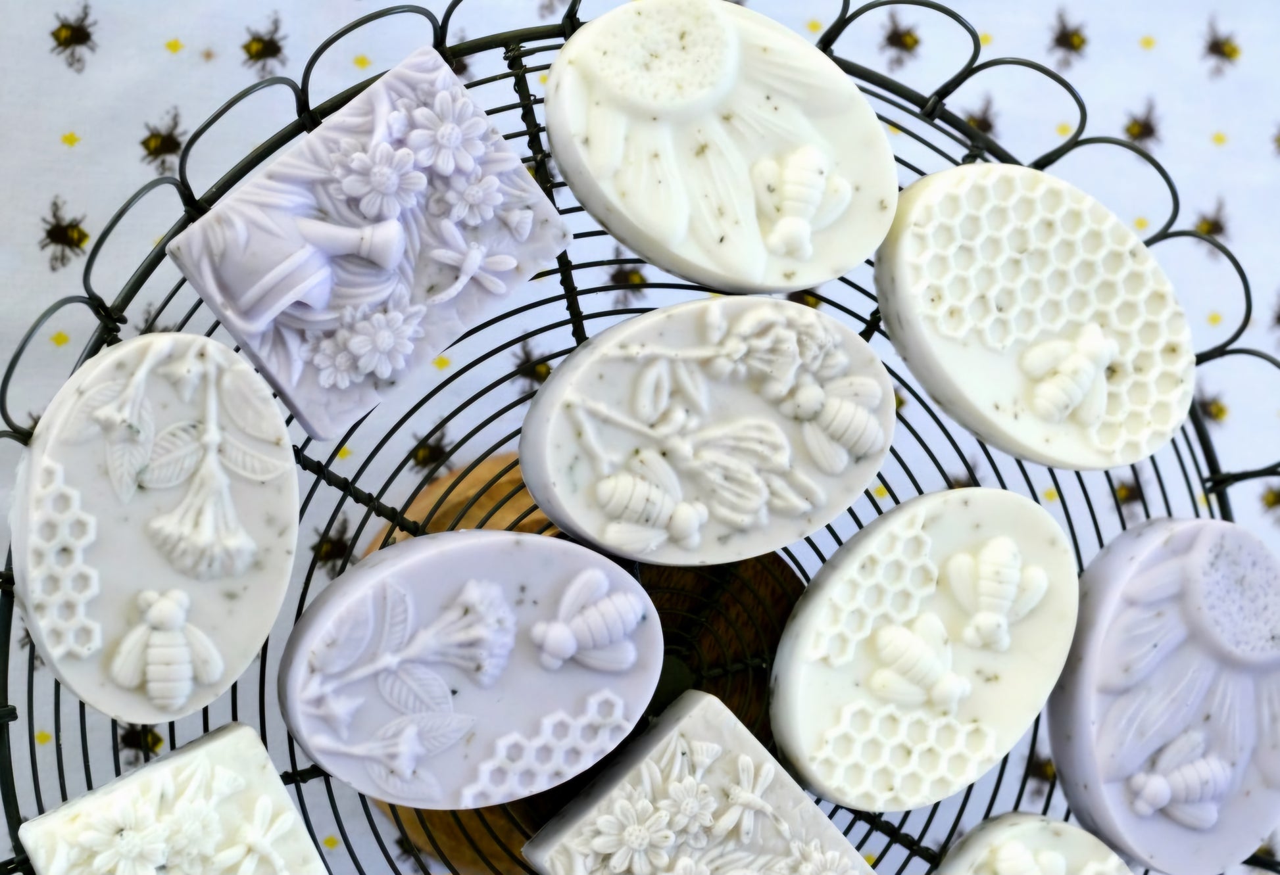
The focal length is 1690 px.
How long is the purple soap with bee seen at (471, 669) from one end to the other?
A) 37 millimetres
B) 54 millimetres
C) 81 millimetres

C) 81 millimetres

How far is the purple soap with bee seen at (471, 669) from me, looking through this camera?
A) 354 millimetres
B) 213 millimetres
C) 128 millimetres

A) 354 millimetres

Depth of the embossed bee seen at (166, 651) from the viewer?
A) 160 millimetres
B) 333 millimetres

B) 333 millimetres

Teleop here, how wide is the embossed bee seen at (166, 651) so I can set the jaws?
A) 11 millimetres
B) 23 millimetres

B) 23 millimetres

